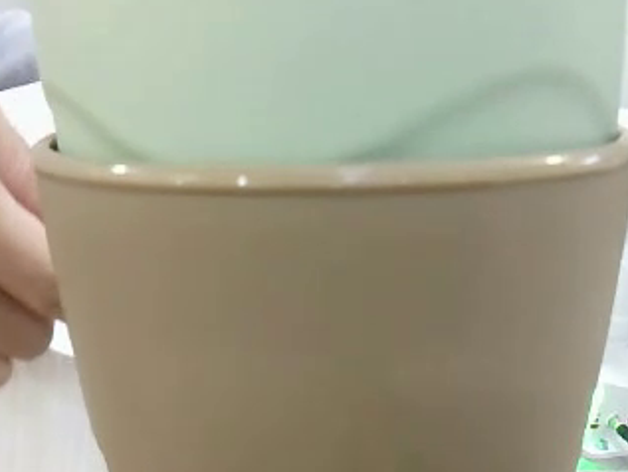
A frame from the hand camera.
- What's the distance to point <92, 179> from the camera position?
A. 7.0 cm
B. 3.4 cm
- A. 7.0 cm
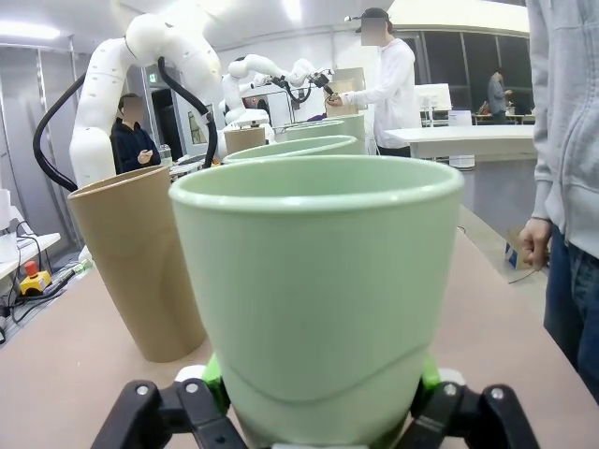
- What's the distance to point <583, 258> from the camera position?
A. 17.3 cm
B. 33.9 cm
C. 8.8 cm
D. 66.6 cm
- B. 33.9 cm
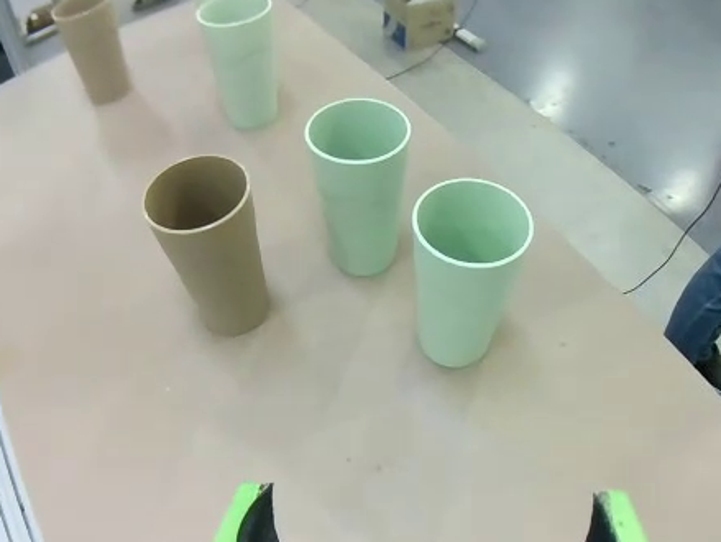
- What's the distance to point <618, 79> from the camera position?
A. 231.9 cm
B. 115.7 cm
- A. 231.9 cm
